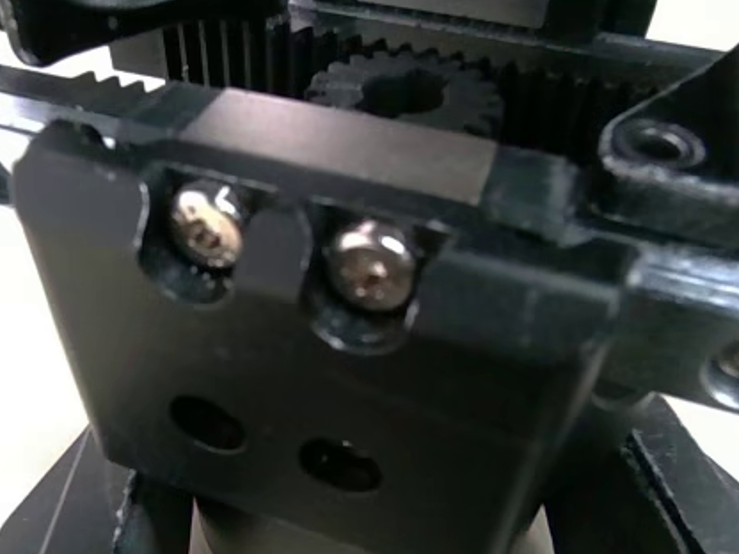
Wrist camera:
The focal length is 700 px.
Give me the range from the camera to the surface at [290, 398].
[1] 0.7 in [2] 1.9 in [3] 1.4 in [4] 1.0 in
2
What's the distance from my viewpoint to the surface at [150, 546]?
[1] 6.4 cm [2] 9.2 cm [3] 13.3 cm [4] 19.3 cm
1
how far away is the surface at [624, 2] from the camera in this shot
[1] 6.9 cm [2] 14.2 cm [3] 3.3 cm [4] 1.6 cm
1
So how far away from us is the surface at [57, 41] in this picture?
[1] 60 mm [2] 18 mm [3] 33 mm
1
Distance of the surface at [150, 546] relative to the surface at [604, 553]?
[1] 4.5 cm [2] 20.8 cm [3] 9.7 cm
1
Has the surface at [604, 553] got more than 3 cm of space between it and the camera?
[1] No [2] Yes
2
